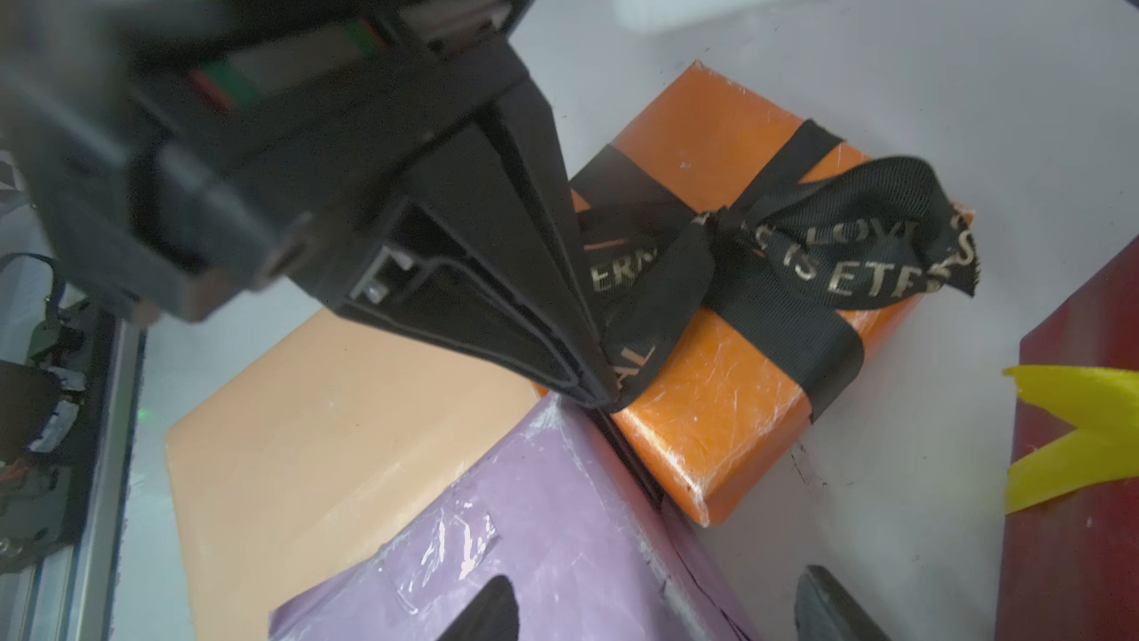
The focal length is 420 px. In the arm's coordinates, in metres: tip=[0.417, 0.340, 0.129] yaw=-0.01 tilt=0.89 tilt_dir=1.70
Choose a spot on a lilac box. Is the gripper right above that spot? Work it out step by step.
Lilac box: pixel (583, 581)
Where the gripper would land: (641, 578)
Gap right in the image ≈ -0.019 m
Gap up in the image ≈ -0.001 m
Image right, in the arm's axes = (cos(yaw), sin(yaw)) = (cos(-0.01), sin(-0.01)) = (1.000, -0.010)
Image up, in the arm's axes = (-sin(yaw), cos(yaw)) = (0.010, 1.000)
Move = gap right · image right + gap up · image up = -0.019 · (1.000, -0.010) + (-0.001) · (0.010, 1.000) = (-0.019, -0.001) m
Goal = tip + move = (0.417, 0.340) + (-0.019, -0.001) = (0.398, 0.339) m
Length of the move = √((-0.019)² + (-0.001)²) = 0.019 m
Lined up (within 0.02 m)? 0.019 < 0.02, so yes
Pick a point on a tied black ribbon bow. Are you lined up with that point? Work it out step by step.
Tied black ribbon bow: pixel (810, 250)
Where the gripper would land: (641, 578)
Gap right in the image ≈ 0.062 m
Gap up in the image ≈ 0.097 m
Image right, in the arm's axes = (cos(yaw), sin(yaw)) = (cos(-0.01), sin(-0.01)) = (1.000, -0.010)
Image up, in the arm's axes = (-sin(yaw), cos(yaw)) = (0.010, 1.000)
Move = gap right · image right + gap up · image up = 0.062 · (1.000, -0.010) + 0.097 · (0.010, 1.000) = (0.063, 0.096) m
Goal = tip + move = (0.417, 0.340) + (0.063, 0.096) = (0.480, 0.436) m
Length of the move = √(0.063² + 0.096²) = 0.115 m
Lined up (within 0.02 m)? 0.115 ≥ 0.02, so no
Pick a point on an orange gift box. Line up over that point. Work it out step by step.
Orange gift box: pixel (712, 419)
Where the gripper would land: (641, 578)
Gap right in the image ≈ 0.026 m
Gap up in the image ≈ 0.046 m
Image right, in the arm's axes = (cos(yaw), sin(yaw)) = (cos(-0.01), sin(-0.01)) = (1.000, -0.010)
Image up, in the arm's axes = (-sin(yaw), cos(yaw)) = (0.010, 1.000)
Move = gap right · image right + gap up · image up = 0.026 · (1.000, -0.010) + 0.046 · (0.010, 1.000) = (0.026, 0.046) m
Goal = tip + move = (0.417, 0.340) + (0.026, 0.046) = (0.443, 0.386) m
Length of the move = √(0.026² + 0.046²) = 0.053 m
Lined up already (within 0.02 m)? 0.053 ≥ 0.02, so no
